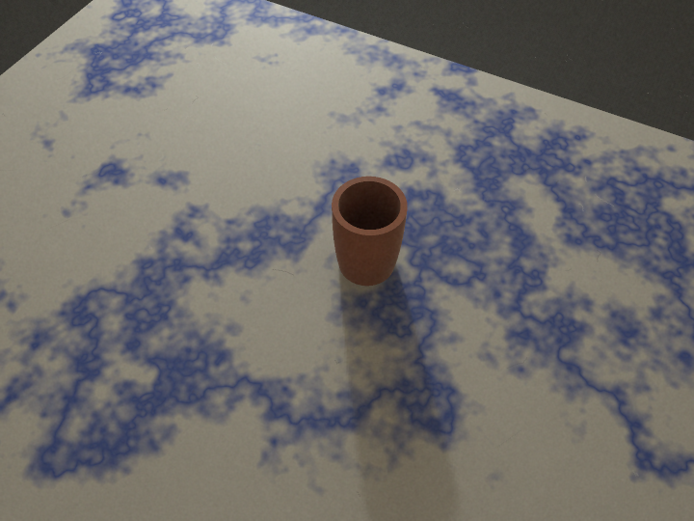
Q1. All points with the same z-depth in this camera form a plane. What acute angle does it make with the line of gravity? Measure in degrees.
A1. 56

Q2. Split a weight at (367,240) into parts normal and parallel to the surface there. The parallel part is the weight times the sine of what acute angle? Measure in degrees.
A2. 90

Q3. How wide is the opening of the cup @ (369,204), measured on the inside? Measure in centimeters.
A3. 3.7

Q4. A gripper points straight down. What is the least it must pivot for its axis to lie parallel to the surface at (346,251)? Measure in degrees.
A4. 2

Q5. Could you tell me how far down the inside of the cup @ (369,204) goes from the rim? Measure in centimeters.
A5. 5.5

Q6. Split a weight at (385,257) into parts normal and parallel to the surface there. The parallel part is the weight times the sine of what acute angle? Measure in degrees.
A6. 87

